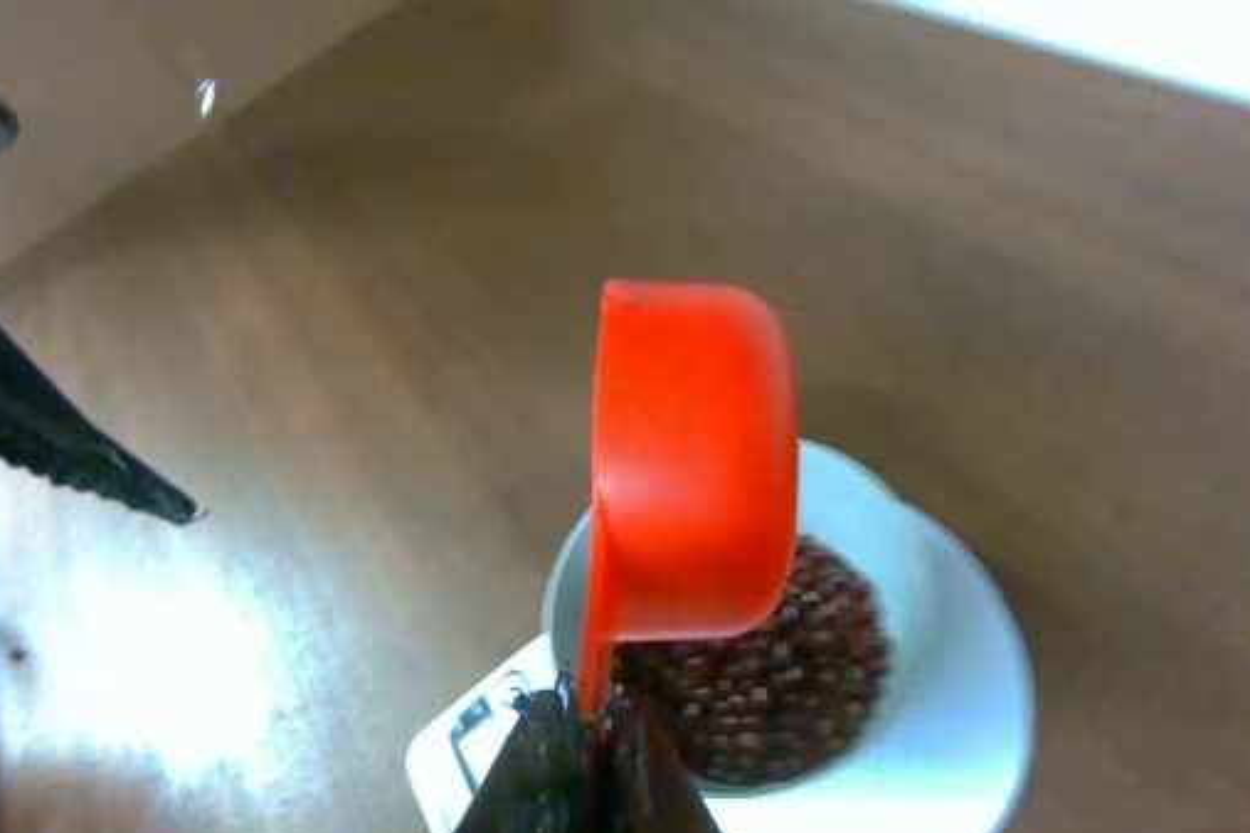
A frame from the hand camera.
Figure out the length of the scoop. 5.1 cm.
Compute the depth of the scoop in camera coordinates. 10.5 cm.
